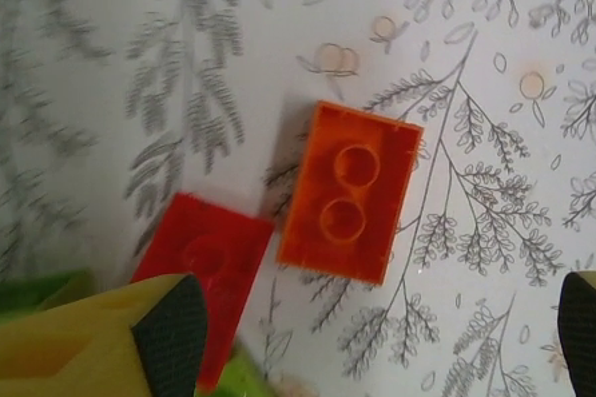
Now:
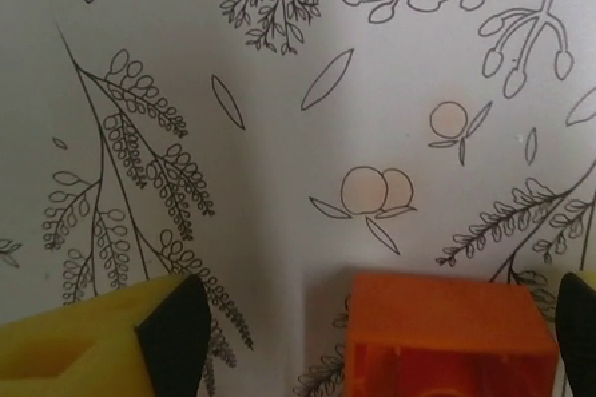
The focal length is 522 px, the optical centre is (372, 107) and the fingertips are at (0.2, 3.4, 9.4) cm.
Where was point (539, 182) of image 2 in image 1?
[426, 72]
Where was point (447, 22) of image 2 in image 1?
out of view
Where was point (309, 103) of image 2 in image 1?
[309, 2]
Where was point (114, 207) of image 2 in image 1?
[179, 40]
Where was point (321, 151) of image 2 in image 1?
[310, 30]
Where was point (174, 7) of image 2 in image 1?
out of view
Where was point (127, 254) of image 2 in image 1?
[178, 71]
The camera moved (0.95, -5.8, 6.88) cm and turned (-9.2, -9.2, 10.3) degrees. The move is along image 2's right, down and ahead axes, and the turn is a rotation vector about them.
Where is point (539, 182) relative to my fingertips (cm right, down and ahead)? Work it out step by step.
Same point in image 1: (426, 72)
Lens distortion: small
Corrected for the turn = (426, 72) rotated by (9.2, 9.2, -10.3) degrees = (500, -33)
Shift in y = -33 - 182 = -215 px
Pixels from centre = -33 - 107 = -140 px
Depth = (focal length * move down - pixels from centre * move ahead) / shift = (522 * (-5.8) - (-140) * 6.88) / (-215) = (-3027.6 - (-963.2)) / (-215) = -2064.4 / (-215) = 9.6 cm
Right of the camera = (x - centre x) * depth / focal length = (539 - 372) * 9.6 / 522 = 3.1 cm
Down from the camera = (y - centre y) * depth / focal length = (182 - 107) * 9.6 / 522 = 1.4 cm
Offset = (right, down, depth) - fingertips = (3.1, 1.4, 9.6) - (0.2, 3.4, 9.4) = (2.9, -2.0, 0.2) cm
Between the fingers? maybe
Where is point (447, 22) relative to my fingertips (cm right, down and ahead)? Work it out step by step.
Same point in image 1: out of view, so can't triangulate
Depth by eye ≈ 9.1 cm
Right of the camera = (x - centre x) * depth / focal length = (447 - 372) * 9.1 / 522 = 1.3 cm
Down from the camera = (y - centre y) * depth / focal length = (22 - 107) * 9.1 / 522 = -1.5 cm
Offset = (right, down, depth) - fingertips = (1.3, -1.5, 9.1) - (0.2, 3.4, 9.4) = (1.1, -4.9, -0.3) cm
Between the fingers? no
